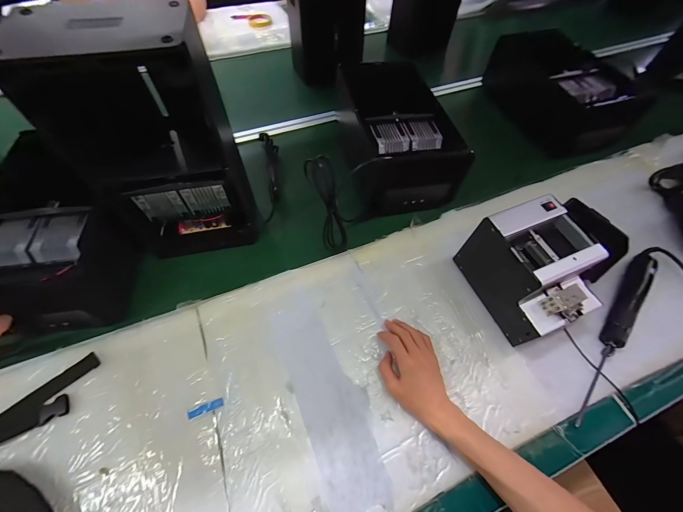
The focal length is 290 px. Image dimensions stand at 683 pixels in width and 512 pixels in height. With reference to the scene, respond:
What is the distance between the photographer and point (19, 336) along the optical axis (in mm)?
436

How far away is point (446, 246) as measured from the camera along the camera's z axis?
1.858 ft

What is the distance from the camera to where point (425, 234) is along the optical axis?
579mm

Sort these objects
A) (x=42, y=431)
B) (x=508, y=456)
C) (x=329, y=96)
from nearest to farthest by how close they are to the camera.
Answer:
1. (x=508, y=456)
2. (x=42, y=431)
3. (x=329, y=96)

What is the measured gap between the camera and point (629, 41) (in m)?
1.013

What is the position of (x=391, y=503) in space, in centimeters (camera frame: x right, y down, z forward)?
(6.4, 32.3, 38.0)

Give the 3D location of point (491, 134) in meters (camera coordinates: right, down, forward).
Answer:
(0.361, -0.293, 0.700)

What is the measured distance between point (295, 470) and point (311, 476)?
0.024 m

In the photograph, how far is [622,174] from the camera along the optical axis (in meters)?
0.633

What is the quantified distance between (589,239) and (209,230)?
63.6cm

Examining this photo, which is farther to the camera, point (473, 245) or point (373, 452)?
point (473, 245)

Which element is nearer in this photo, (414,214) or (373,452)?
(373,452)

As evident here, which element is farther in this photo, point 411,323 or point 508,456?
point 411,323

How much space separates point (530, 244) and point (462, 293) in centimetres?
13.7

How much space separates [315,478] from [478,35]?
1798 millimetres

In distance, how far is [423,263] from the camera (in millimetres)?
554

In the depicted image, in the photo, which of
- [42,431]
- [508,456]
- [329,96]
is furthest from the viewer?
[329,96]

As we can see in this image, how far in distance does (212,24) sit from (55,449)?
52.44 inches

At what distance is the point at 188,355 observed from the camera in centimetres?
46.3

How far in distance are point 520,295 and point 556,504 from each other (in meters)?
0.244

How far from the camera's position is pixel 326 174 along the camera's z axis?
1.676ft

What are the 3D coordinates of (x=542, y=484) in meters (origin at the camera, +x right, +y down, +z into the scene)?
(0.236, 0.269, 0.344)

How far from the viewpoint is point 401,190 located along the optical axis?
58.1cm
